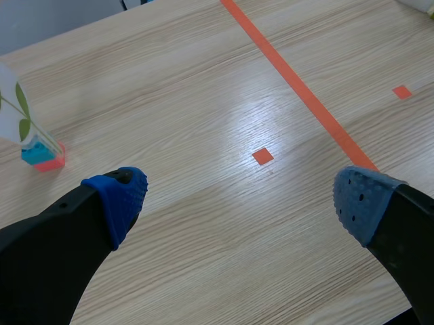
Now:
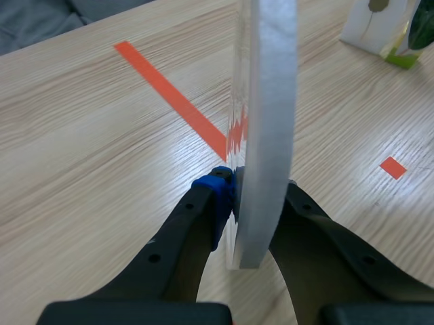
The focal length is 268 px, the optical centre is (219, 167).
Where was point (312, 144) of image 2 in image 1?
[346, 71]
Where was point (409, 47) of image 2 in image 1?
out of view
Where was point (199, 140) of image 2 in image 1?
[268, 61]
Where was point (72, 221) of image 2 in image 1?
[188, 95]
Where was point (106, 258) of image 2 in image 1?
[205, 114]
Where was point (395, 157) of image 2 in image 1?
[407, 85]
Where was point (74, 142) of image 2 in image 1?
[191, 55]
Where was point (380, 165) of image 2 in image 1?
[392, 89]
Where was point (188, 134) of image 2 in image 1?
[261, 57]
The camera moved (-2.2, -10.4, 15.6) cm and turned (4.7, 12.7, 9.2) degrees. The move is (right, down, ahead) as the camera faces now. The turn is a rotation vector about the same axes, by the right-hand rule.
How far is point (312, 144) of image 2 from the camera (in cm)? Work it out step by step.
In image 1: (346, 71)
Lens distortion: small
Without the rotation = (346, 71) rotated by (-4.7, -12.7, -9.2) degrees = (264, 88)
Parallax in y = 88 - 144 = -56 px
Pixels from centre = 88 - 167 = -79 px
Depth = (focal length * move down - pixels from centre * move ahead) / parallax = (268 * (-10.4) - (-79) * 15.6) / (-56) = (-2787.2 - (-1232.4)) / (-56) = -1554.8 / (-56) = 27.8 cm
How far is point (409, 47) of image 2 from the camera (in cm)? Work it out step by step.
In image 1: out of view, so can't triangulate
Depth by eye ≈ 32.2 cm
